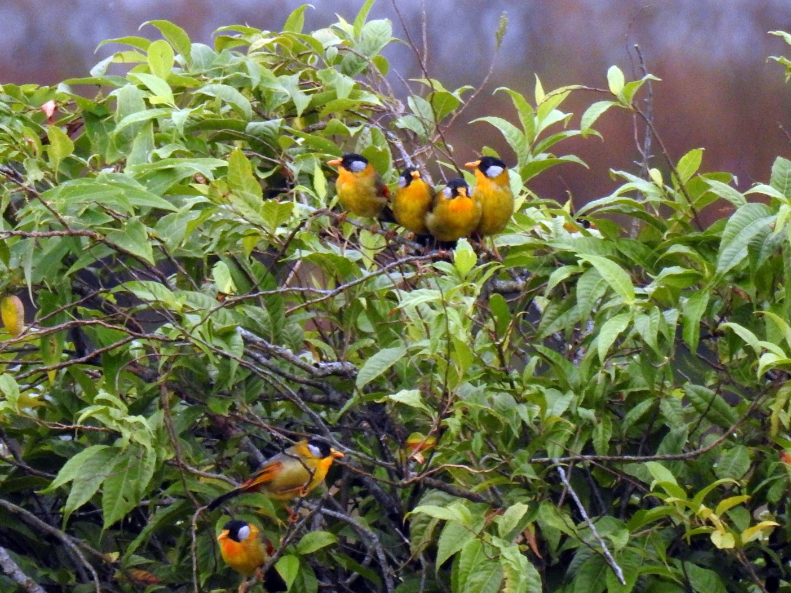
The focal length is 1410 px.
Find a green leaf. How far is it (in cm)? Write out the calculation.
Position in the image: (127, 482)
Edges: (105, 528), (143, 447)
Span in the image = sqrt((143 - 105)^2 + (528 - 447)^2) = 89 px
Actual span ≈ 9.8 cm
Depth = focal length * actual span / span in the image = 1410 * 9.8 / 89 = 155.3 cm
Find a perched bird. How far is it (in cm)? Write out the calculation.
Position in the image: (288, 473)
Edges: (209, 508), (337, 451)
Span in the image = sqrt((337 - 209)^2 + (508 - 451)^2) = 140 px
Actual span ≈ 17.0 cm
Depth = focal length * actual span / span in the image = 1410 * 17.0 / 140 = 171.2 cm
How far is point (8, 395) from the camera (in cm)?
154.9
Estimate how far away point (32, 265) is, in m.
1.554
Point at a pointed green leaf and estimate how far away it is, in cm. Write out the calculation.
Position in the image: (379, 364)
Edges: (355, 383), (403, 346)
Span in the image = sqrt((403 - 355)^2 + (383 - 346)^2) = 61 px
Actual span ≈ 6.6 cm
Depth = focal length * actual span / span in the image = 1410 * 6.6 / 61 = 152.6 cm
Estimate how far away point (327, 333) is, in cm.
182.3
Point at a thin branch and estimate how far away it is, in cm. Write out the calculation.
Position in the image: (591, 526)
Edges: (555, 461), (624, 584)
Span in the image = sqrt((624 - 555)^2 + (584 - 461)^2) = 141 px
Actual span ≈ 14.2 cm
Depth = focal length * actual span / span in the image = 1410 * 14.2 / 141 = 142.0 cm
